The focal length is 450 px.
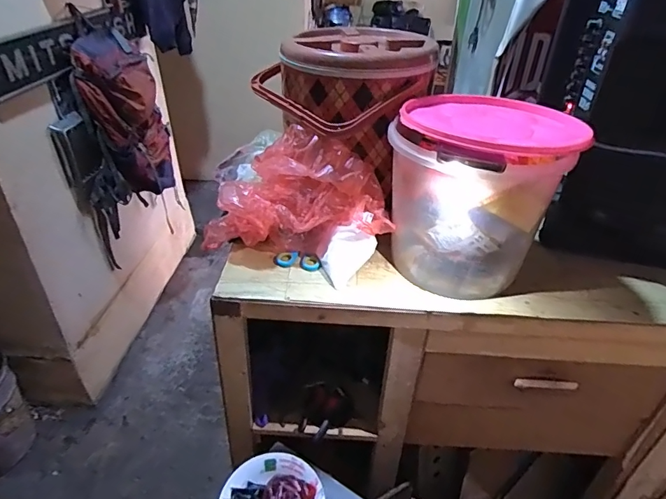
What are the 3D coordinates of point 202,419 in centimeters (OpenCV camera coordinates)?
(-49.0, 63.4, 169.5)

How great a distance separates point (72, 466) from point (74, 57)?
53.72 inches

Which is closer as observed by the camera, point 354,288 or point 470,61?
point 354,288

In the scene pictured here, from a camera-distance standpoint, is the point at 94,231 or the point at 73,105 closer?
the point at 73,105

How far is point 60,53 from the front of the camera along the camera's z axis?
1.34 metres

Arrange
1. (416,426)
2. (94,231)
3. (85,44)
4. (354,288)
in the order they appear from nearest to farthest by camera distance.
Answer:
(354,288) < (416,426) < (85,44) < (94,231)

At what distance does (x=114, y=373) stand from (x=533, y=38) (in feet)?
6.01

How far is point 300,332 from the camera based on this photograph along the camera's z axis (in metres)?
0.82

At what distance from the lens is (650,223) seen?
0.70 m

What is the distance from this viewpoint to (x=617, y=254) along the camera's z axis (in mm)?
740

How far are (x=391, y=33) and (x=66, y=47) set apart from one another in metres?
1.11

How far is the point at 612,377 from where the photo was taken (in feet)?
2.51

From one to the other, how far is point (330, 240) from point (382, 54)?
31.2cm

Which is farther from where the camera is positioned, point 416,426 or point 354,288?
point 416,426

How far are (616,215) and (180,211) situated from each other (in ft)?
6.07

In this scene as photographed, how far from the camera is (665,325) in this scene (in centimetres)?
67.2

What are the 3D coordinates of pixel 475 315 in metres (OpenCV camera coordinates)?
(0.216, 0.099, 0.691)

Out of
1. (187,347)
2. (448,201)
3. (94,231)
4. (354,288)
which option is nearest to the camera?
(448,201)

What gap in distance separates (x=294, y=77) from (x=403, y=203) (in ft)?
0.91

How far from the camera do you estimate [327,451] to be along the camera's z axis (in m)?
0.99

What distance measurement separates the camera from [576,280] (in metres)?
0.76

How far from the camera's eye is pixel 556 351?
71.5 cm

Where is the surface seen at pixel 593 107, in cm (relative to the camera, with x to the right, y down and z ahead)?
(38.8, -21.4, 66.8)
